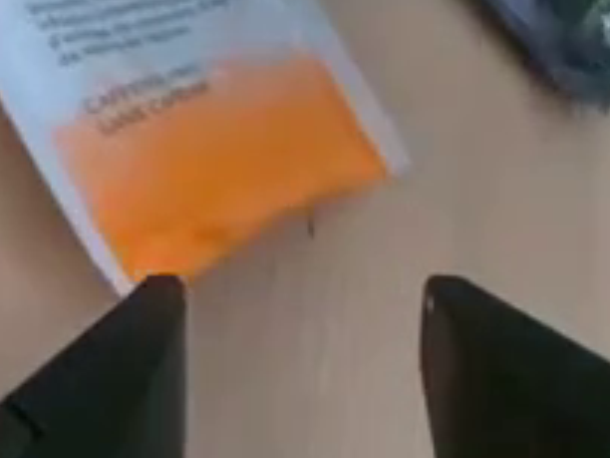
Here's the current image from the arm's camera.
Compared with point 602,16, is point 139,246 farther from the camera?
No.
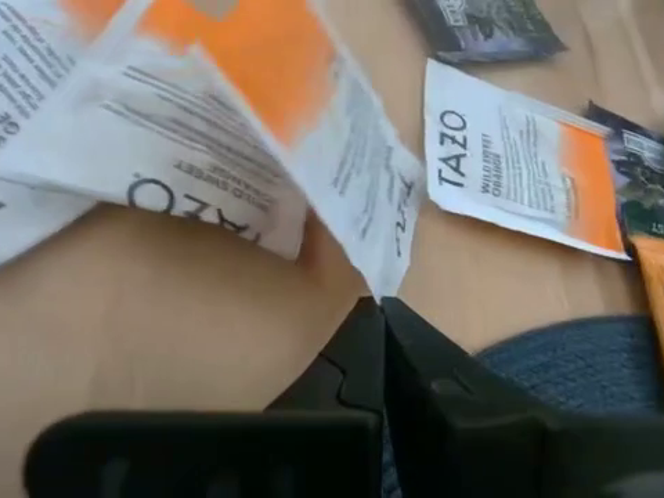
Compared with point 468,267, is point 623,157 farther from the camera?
Yes.
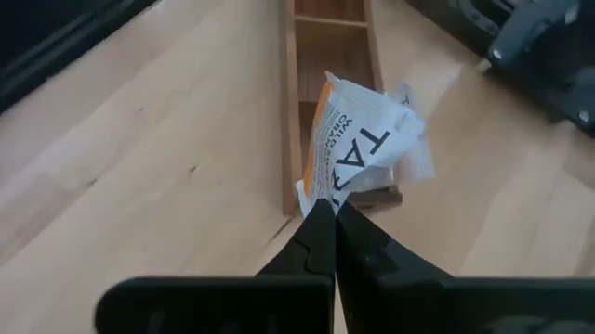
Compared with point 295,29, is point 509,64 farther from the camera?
Yes.
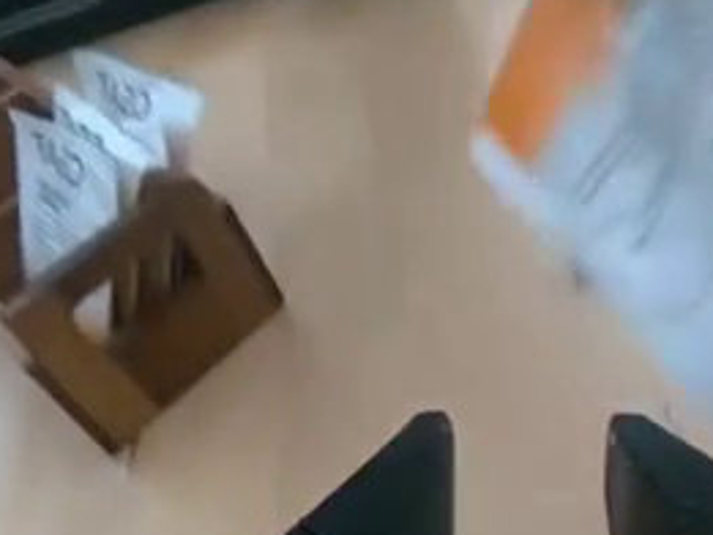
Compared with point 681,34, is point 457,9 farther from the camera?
Yes.
